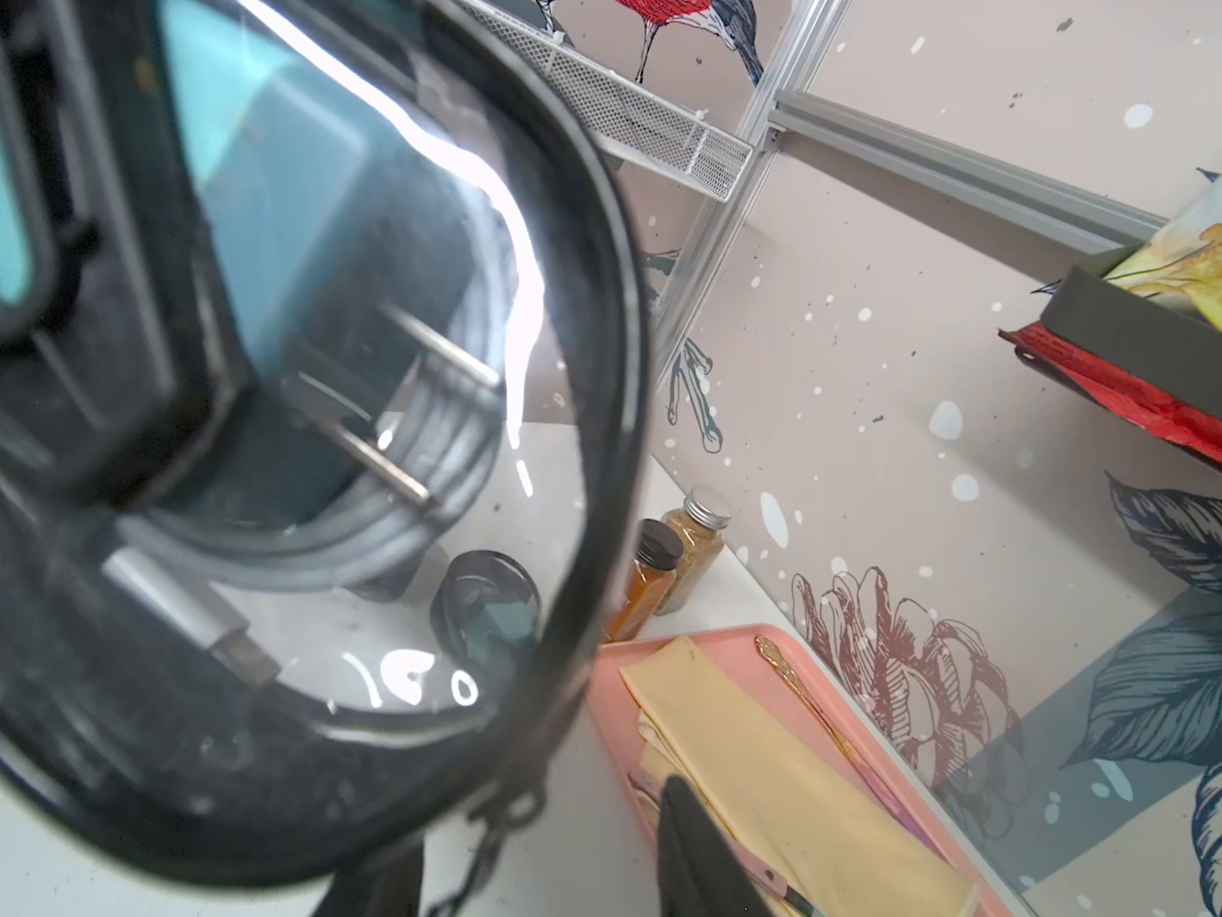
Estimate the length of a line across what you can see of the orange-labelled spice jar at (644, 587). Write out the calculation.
True size: about 10.0 cm
Edge pixels: (627, 639), (666, 525)
Size in the image = sqrt((666 - 627)^2 + (639 - 525)^2) = 120 px
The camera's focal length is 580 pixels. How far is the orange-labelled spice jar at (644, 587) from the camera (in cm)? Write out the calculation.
Distance = focal length * true size / size in the image = 580 * 10.0 / 120 = 48.3 cm
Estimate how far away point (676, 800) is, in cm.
8.8
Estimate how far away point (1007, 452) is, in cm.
51.5
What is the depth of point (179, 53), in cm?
5.3
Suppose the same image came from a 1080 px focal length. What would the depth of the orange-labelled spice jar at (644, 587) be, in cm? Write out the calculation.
Distance = focal length * true size / size in the image = 1080 * 10.0 / 120 = 90.0 cm
